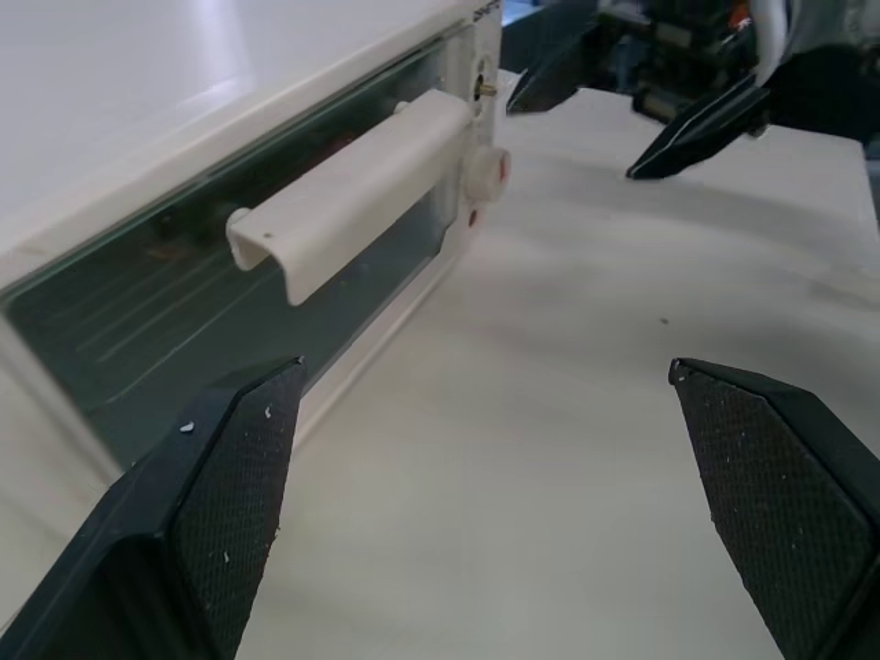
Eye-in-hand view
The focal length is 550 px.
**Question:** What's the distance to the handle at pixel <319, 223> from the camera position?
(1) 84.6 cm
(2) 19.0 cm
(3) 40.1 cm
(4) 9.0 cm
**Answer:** 2

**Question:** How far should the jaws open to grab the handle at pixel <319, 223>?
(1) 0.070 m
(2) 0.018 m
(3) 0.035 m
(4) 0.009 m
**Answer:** 3

